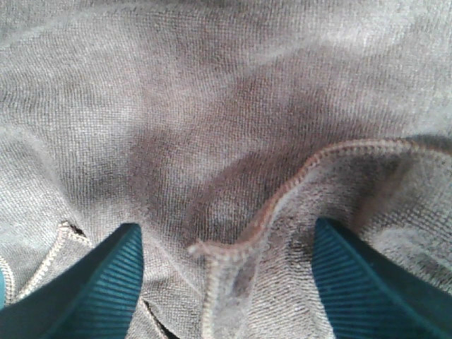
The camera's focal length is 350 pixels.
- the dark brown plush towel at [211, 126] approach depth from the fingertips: 36mm.
